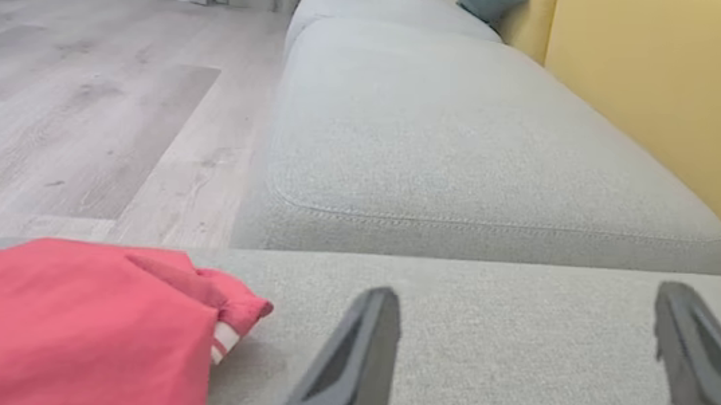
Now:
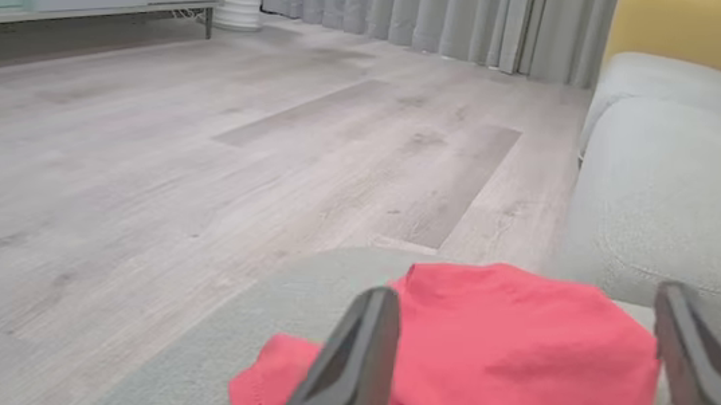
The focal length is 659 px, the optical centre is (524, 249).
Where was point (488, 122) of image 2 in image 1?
[178, 62]
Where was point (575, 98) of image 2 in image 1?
[282, 26]
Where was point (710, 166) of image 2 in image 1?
[399, 83]
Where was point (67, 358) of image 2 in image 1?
out of view
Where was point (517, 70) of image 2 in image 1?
out of view
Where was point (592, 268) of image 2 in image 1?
[260, 215]
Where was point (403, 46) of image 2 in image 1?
out of view
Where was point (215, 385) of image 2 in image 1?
out of view
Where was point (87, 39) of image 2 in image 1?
out of view
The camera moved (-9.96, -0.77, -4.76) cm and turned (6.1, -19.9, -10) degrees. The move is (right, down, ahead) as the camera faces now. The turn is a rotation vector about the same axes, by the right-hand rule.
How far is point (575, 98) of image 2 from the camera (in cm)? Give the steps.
Match in image 1: (282, 26)
Lens distortion: small
Corrected for the turn = (282, 26) rotated by (-6.1, 19.9, 10) degrees = (556, 95)
Disparity in x = 556 − 575 = -19 px
Pixels from centre = 556 − 524 = 32 px
Depth = (focal length × move right − pixels from centre × move ahead) ÷ disparity = (659 × (-9.96) − 32 × (-4.76)) ÷ (-19) = (-6563.64 − (-152.32)) ÷ (-19) = -6411.32 ÷ (-19) = 337.4 cm
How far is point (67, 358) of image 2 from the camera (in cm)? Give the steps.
Match in image 1: out of view, so can't triangulate
Estimated depth ≈ 88.0 cm
